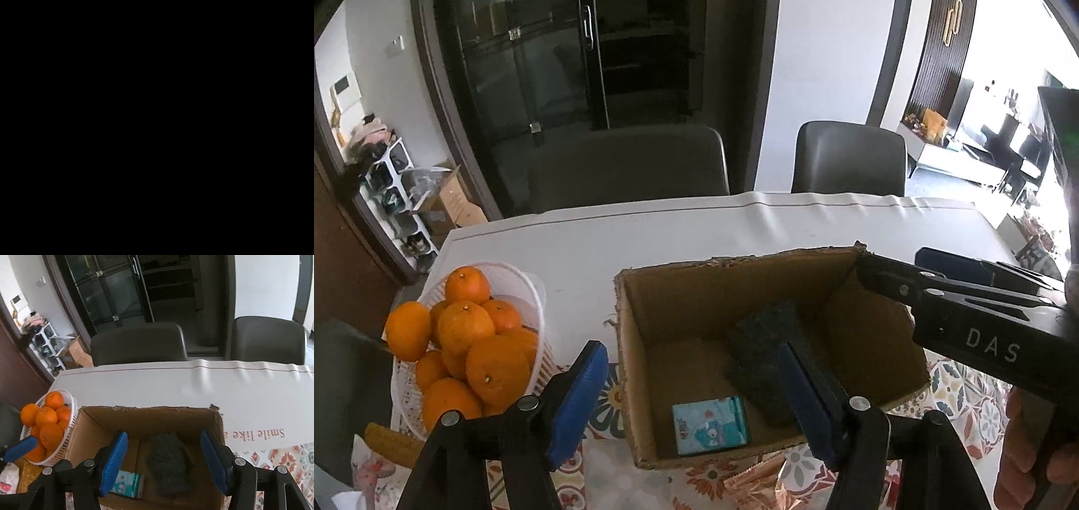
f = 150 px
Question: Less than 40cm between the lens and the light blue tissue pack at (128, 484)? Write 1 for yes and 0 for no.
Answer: 1

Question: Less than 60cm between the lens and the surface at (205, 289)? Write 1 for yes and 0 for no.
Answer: 0

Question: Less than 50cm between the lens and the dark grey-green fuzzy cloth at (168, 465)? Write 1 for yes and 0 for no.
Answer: 1

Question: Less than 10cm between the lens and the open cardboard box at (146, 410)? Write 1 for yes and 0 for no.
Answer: 0

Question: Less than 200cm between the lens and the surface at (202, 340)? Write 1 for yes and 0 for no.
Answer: 1

